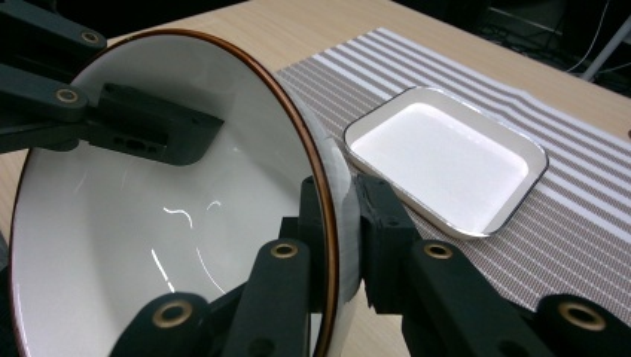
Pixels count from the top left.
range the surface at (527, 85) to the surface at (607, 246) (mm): 239
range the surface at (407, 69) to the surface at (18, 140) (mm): 403
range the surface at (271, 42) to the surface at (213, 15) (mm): 115
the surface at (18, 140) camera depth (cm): 9
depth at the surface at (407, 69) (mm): 414
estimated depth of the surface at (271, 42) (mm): 433
